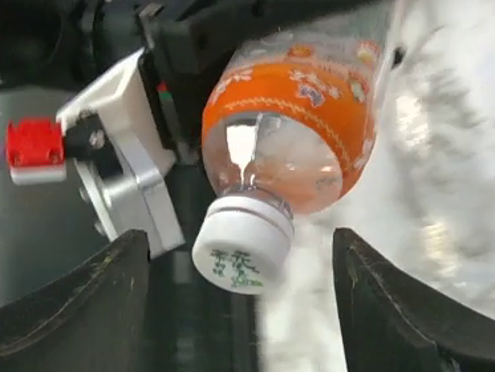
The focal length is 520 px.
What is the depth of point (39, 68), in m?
0.258
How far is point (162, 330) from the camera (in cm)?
55.3
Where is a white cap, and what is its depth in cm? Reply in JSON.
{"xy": [244, 239], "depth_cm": 16.2}
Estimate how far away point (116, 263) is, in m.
0.115
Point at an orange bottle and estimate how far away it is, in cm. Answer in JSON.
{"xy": [288, 124], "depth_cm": 18.8}
